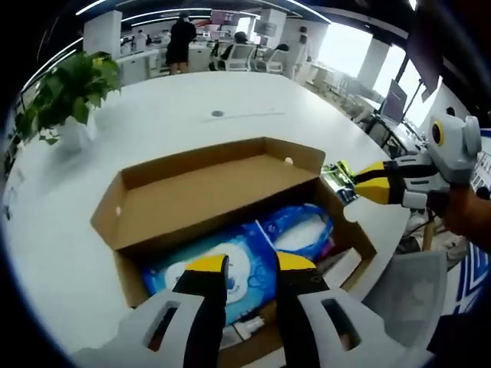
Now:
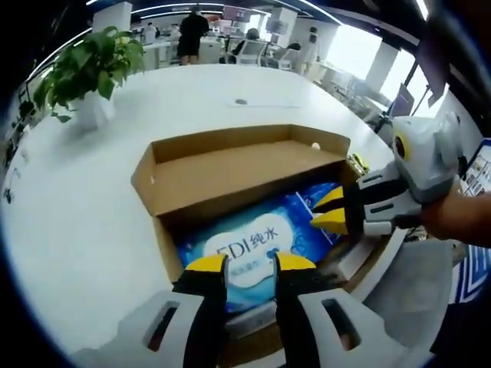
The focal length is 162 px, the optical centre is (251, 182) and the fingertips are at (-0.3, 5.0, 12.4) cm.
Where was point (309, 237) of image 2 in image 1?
[269, 266]
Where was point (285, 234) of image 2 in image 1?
[242, 264]
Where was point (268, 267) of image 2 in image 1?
[232, 294]
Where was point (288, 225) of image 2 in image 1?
[246, 255]
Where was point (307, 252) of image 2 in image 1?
[266, 281]
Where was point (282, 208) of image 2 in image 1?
[241, 237]
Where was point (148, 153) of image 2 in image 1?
[115, 184]
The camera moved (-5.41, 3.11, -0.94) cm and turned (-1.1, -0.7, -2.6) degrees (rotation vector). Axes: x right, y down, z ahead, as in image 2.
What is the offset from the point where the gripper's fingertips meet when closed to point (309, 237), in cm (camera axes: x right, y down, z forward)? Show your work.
Match in image 1: (269, 266)
Lens distortion: too large to triangulate
Estimated depth ≈ 19.4 cm
Right of the camera ≈ 7.6 cm
Down from the camera ≈ 7.2 cm
From the fingertips = (right, down, depth) - fingertips = (7.6, 7.2, 19.4) - (-0.3, 5.0, 12.4) = (7.9, 2.2, 7.0) cm
Between the fingers? no
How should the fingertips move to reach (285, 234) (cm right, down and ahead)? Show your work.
Match in image 1: (242, 264)
Lens distortion: small
Without the rotation = (242, 264) rotated by (1.1, 0.7, 2.6) degrees = (240, 260)
Parallax in x = 240 - 285 = -45 px
Pixels from centre = 240 - 251 = -11 px
Depth = (focal length × move right - pixels from centre × move ahead) / parallax = (162 × (-5.41) - (-11) × (-0.94)) / (-45) = (-876.42 - 10.34) / (-45) = -886.76 / (-45) = 19.7 cm
Right of the camera ≈ 4.3 cm
Down from the camera ≈ 6.6 cm
From the fingertips = (right, down, depth) - fingertips = (4.3, 6.6, 19.7) - (-0.3, 5.0, 12.4) = (4.6, 1.6, 7.3) cm
Between the fingers? no
